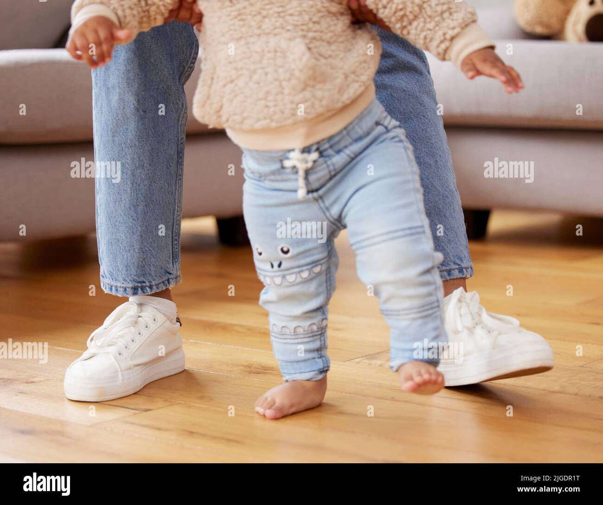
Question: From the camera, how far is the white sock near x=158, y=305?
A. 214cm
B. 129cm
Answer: A

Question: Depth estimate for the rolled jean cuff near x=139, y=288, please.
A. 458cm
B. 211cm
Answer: B

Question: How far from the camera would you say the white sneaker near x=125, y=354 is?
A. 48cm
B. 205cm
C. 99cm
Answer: B

